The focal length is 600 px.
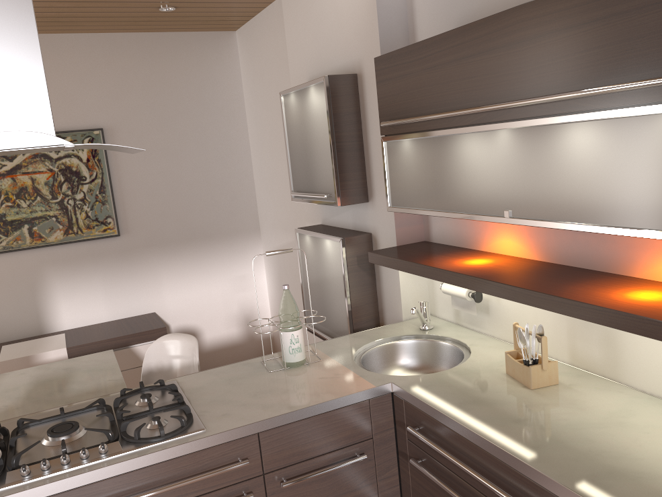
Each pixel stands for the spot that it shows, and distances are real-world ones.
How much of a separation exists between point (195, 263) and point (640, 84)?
155 inches

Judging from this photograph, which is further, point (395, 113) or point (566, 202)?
point (395, 113)

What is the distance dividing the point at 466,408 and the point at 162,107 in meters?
3.56

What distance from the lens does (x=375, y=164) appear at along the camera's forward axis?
275cm

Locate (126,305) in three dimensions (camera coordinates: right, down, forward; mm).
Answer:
(-1574, 439, 4576)

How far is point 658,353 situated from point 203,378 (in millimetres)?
1555

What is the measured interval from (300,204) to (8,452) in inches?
101

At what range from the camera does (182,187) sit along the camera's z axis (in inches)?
183

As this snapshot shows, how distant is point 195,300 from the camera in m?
4.80

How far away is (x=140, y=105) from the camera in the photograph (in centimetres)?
446

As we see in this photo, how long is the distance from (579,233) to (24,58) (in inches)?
68.1

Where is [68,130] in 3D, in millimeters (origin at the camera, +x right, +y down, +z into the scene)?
(-1873, -840, 4258)

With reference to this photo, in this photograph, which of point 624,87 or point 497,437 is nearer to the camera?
point 624,87

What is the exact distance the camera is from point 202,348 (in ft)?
16.0

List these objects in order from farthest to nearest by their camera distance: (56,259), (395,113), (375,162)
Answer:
(56,259)
(375,162)
(395,113)

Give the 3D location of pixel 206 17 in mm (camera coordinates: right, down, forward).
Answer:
(-865, -1609, 4146)

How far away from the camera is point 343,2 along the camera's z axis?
9.10ft

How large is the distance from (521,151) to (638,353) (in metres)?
0.72

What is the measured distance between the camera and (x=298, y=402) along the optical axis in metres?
1.98

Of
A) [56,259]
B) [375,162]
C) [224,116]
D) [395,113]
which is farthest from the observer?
[224,116]

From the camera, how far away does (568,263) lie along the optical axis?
6.52ft

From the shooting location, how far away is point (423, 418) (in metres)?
1.90

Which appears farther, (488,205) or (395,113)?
(395,113)
